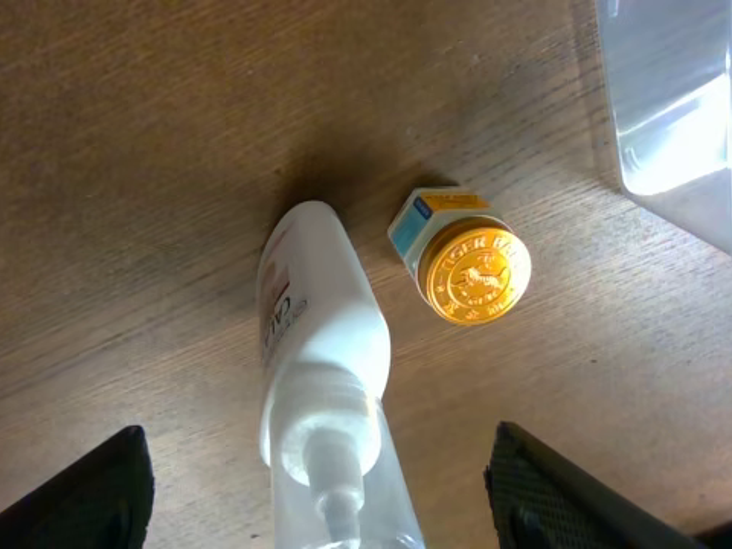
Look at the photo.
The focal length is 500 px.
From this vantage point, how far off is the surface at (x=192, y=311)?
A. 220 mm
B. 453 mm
A
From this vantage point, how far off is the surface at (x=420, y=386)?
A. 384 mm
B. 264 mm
B
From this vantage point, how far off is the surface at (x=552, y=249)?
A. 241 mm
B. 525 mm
A
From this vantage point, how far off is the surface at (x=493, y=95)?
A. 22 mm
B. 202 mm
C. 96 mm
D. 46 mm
B
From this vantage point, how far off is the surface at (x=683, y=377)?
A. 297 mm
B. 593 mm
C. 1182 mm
A
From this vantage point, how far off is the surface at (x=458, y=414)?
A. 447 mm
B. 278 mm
B
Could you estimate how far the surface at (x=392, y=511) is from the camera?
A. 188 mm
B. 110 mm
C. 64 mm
B
